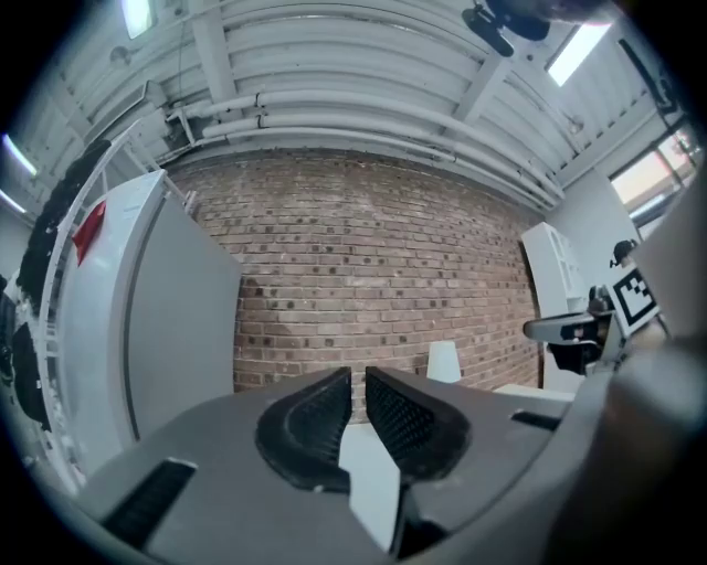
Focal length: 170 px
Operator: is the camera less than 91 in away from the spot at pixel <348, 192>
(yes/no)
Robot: yes
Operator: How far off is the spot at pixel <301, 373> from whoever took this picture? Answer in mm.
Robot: 679 mm
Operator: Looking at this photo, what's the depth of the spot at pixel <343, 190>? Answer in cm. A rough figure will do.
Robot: 98 cm
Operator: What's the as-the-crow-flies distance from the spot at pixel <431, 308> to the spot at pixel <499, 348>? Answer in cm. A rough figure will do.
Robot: 62 cm
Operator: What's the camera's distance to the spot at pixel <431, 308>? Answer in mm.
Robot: 857 mm
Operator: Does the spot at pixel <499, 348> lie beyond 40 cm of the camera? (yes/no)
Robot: yes
